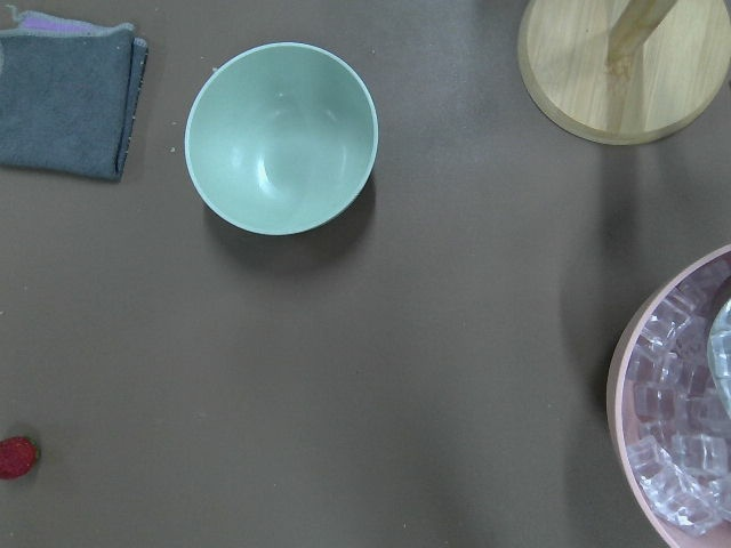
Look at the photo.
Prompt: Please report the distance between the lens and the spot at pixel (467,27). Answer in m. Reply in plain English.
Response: Maybe 0.409 meters.

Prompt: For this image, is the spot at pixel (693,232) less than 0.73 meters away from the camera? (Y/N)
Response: Y.

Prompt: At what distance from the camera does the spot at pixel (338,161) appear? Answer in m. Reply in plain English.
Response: About 0.401 meters from the camera.

